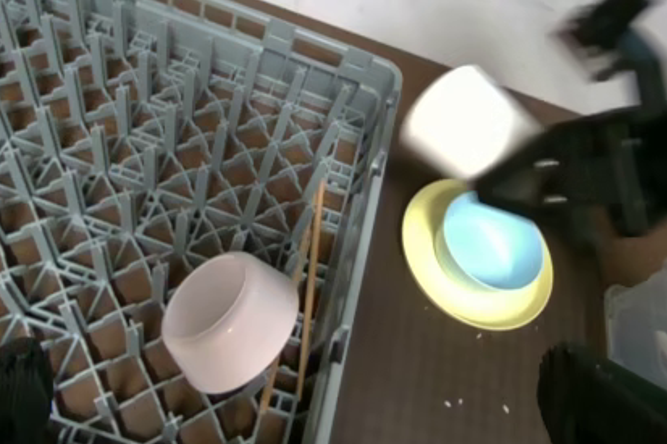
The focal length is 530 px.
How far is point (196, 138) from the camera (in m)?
0.600
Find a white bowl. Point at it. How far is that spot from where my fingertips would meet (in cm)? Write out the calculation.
Where the fingertips would meet: pixel (282, 370), depth ≈ 9.5 cm
White bowl: pixel (230, 315), depth ≈ 39.5 cm
Forward = object depth - fingertip depth = 39.5 - 9.5 = 30.0 cm
Right of the fingertips ≈ -4.3 cm
Down from the fingertips ≈ 6.5 cm
Distance = sqrt(forward^2 + right^2 + down^2) = sqrt(30.0^2 + (-4.3)^2 + 6.5^2) = 31.0 cm
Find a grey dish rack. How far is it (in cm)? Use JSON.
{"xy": [112, 136], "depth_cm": 57.8}
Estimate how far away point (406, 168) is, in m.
0.656
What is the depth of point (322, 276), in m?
0.543
